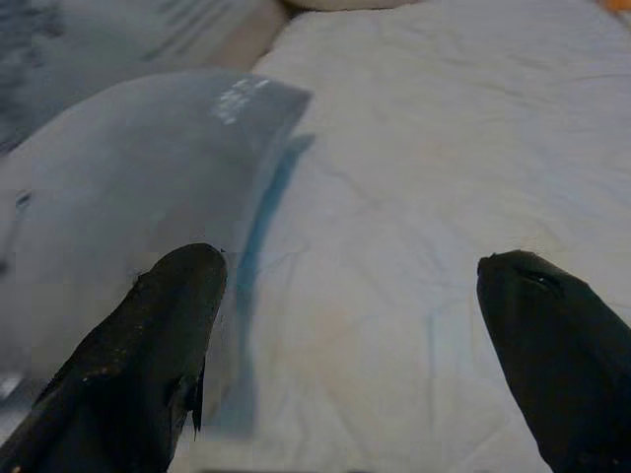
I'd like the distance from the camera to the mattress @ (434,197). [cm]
46.6

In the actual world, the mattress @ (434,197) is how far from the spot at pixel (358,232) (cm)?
10.0

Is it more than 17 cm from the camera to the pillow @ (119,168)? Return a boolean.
True

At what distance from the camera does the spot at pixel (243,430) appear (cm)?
31.8

